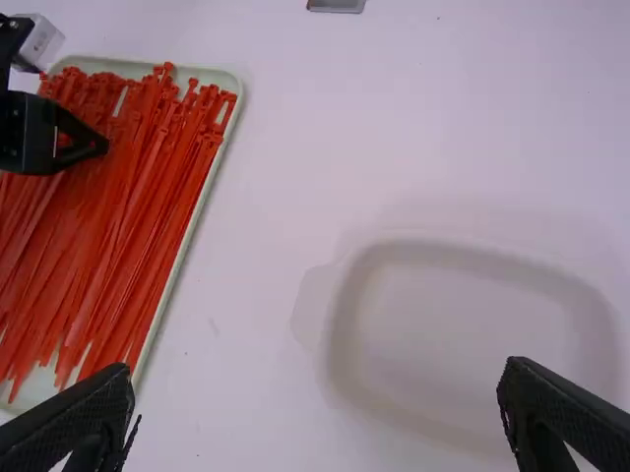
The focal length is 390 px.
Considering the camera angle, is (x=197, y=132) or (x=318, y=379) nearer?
(x=318, y=379)

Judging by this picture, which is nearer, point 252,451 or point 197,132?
point 252,451

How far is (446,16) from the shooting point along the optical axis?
385 mm

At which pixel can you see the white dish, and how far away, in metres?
(340, 325), 0.294 metres

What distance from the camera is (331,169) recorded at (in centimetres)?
35.8

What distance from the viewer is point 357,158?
35.6cm

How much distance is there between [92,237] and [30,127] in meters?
0.12

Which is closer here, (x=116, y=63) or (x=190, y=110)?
(x=190, y=110)

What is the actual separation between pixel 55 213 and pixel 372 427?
37.3 cm

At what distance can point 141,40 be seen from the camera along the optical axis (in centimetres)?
46.2

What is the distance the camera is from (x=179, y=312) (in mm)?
346

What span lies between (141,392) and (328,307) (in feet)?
0.62

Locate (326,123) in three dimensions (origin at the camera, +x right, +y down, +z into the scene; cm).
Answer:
(1.0, -11.4, 37.4)

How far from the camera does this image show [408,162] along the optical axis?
1.133 feet

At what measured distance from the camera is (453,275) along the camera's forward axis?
0.31m

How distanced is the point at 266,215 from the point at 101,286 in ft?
0.56

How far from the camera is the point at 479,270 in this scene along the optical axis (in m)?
0.30

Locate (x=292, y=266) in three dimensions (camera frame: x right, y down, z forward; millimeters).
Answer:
(-20, 23, 338)
